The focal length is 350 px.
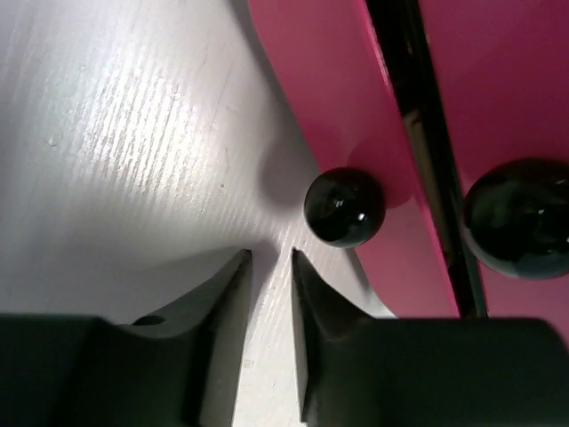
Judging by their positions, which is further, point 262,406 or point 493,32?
point 262,406

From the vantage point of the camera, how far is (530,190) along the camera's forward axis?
0.08 metres

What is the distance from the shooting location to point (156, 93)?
0.385ft

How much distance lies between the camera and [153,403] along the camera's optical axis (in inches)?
2.12

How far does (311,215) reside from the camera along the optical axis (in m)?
0.12

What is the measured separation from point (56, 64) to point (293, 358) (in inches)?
6.08

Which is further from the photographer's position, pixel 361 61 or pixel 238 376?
pixel 238 376

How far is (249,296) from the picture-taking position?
0.494 ft

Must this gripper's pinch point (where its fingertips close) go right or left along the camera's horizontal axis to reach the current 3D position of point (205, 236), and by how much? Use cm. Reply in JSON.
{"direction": "left", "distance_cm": 2.5}

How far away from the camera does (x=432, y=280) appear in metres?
0.13

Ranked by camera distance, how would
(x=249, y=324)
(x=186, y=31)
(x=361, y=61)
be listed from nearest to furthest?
(x=361, y=61) < (x=186, y=31) < (x=249, y=324)

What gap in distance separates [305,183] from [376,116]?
6.0 cm

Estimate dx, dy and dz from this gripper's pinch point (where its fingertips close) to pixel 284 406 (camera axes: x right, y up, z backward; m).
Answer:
(0.006, -0.080, -0.028)

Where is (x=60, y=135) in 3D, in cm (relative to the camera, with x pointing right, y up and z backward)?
(-6.8, 2.5, -10.4)

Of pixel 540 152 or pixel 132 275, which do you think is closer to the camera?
pixel 540 152

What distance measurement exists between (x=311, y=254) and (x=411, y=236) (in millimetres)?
55

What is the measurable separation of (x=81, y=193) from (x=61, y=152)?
13mm

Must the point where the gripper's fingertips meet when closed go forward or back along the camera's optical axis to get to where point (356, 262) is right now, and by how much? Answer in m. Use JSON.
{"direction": "forward", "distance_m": 0.039}

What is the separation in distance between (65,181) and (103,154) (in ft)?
0.05

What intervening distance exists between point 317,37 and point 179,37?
0.05 m

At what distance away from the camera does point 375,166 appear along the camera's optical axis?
0.384ft

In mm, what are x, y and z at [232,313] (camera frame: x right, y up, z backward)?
(-16, -30, -109)

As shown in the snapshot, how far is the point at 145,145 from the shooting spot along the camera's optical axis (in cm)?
11.8

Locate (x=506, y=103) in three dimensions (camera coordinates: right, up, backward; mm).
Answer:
(53, 28, -83)

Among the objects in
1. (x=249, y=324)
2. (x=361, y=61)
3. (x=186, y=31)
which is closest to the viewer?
(x=361, y=61)

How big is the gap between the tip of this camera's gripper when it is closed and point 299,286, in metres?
0.04

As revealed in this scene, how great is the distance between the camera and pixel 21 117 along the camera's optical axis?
0.10 metres
